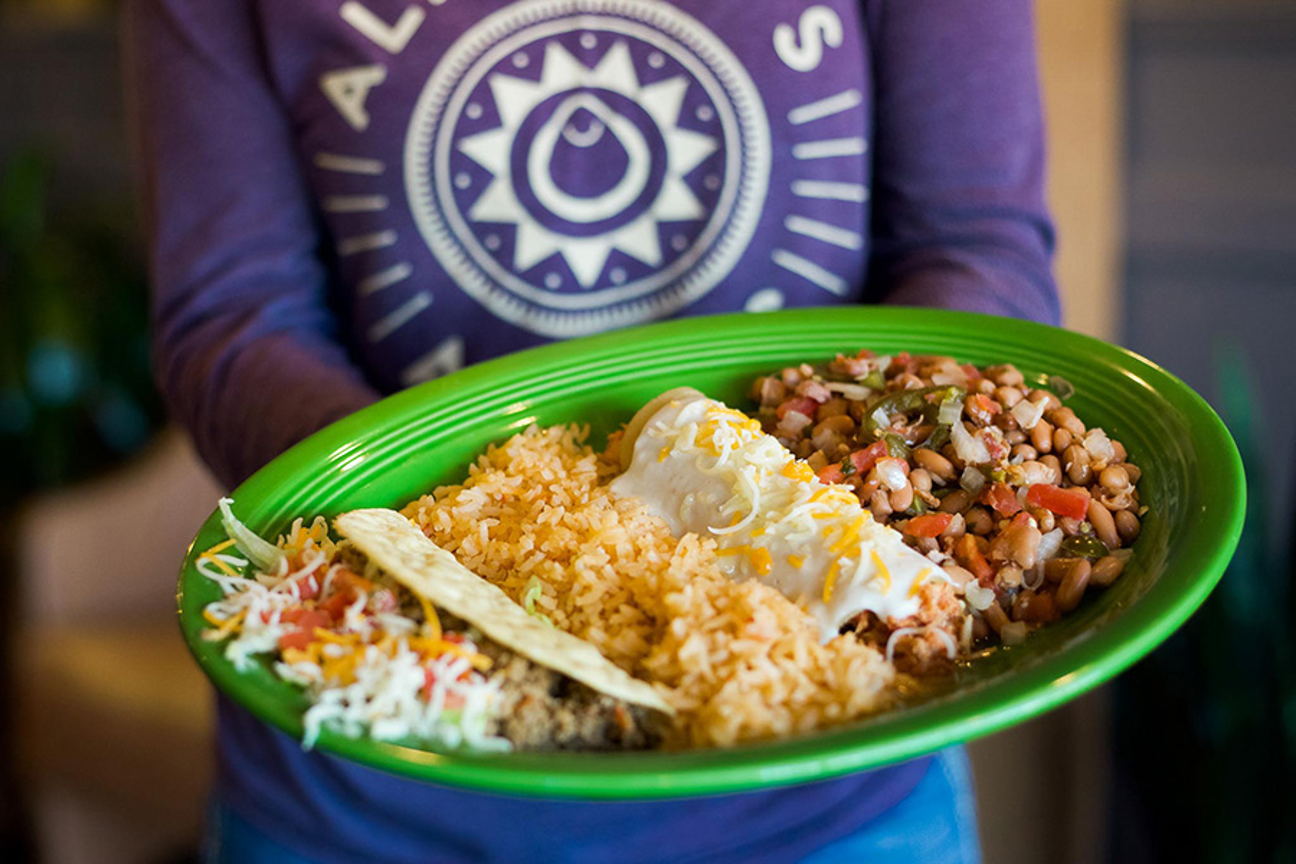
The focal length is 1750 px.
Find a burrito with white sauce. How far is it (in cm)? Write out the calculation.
Pixel: (768, 511)
Opposite edges: (632, 422), (918, 609)
Span in the image = √((918 − 632)² + (609 − 422)²) = 342 px
True span ≈ 10.8 cm
Depth = focal length × true span / span in the image = 1750 × 10.8 / 342 = 55.3 cm
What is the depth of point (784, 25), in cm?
67.1
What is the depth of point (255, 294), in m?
0.71
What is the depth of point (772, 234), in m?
0.69
